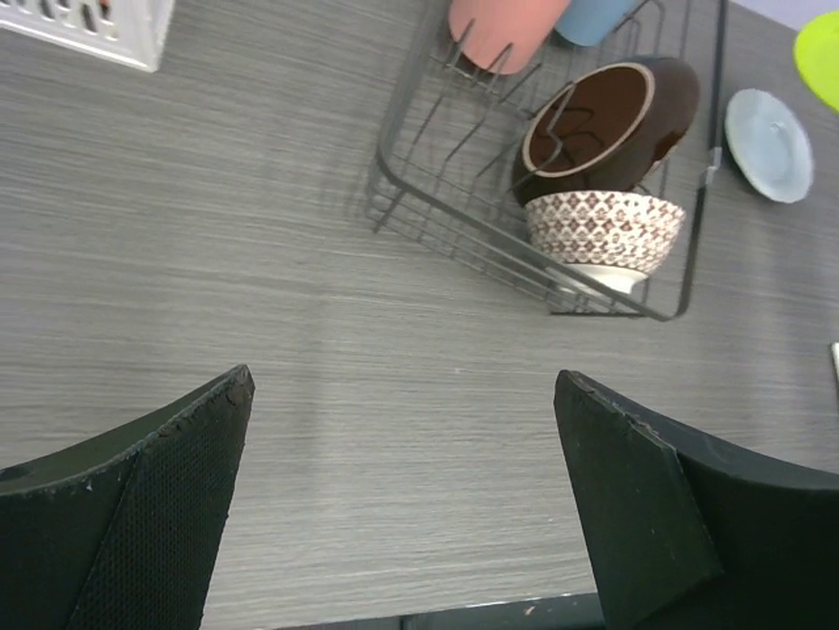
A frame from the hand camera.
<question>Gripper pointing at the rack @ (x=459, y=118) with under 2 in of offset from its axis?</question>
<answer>No.</answer>
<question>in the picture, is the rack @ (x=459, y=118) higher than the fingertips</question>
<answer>Yes.</answer>
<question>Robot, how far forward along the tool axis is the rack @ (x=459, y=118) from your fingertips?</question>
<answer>Approximately 13.9 in.</answer>
